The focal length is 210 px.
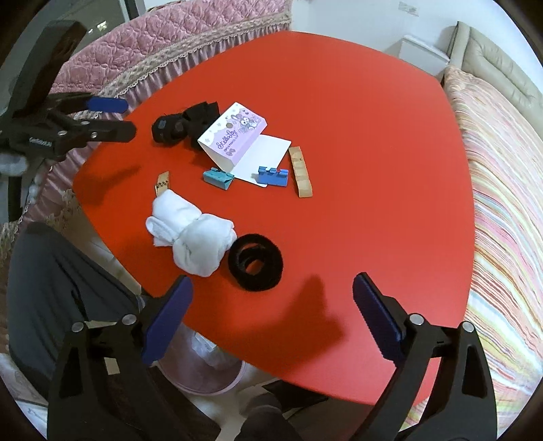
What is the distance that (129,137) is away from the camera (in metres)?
0.14

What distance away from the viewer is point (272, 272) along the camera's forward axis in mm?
132

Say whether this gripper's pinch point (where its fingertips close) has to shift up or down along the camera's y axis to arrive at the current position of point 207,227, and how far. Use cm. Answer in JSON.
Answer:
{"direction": "up", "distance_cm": 3.2}

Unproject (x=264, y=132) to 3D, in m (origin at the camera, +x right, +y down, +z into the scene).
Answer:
(-0.007, -0.097, 0.216)

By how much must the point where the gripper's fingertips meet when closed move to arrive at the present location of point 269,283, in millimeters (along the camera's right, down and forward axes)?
(-2, 4, 1)

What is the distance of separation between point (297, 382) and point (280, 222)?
4.85 inches

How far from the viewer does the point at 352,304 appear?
13.4cm

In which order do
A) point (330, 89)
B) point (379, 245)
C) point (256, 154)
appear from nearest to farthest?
point (379, 245) < point (256, 154) < point (330, 89)

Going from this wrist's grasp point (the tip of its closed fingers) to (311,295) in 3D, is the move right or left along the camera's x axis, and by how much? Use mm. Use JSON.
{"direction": "right", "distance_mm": 27}

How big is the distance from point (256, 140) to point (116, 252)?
18.2 centimetres

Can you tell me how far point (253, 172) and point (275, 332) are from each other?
135 mm

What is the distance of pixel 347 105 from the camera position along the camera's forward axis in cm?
24.0

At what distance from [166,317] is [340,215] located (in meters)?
0.14

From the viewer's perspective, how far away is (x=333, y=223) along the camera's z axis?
164 millimetres

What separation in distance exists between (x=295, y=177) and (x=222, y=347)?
0.15 meters

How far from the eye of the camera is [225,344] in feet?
0.41

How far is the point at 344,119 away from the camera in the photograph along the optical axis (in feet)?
0.74

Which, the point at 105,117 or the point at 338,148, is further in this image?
the point at 105,117

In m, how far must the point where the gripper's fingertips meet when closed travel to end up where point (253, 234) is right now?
0.03

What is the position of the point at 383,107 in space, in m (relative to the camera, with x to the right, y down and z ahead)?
(0.165, -0.166, 0.242)

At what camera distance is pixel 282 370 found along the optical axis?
0.12 meters

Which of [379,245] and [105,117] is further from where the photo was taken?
[105,117]

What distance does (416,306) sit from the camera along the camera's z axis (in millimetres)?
127

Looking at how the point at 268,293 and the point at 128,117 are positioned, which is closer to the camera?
the point at 268,293

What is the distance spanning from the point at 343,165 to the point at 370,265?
99 millimetres

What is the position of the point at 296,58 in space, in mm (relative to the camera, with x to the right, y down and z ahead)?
(52, -323, 326)

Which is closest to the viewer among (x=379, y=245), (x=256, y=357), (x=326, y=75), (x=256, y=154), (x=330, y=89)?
(x=256, y=357)
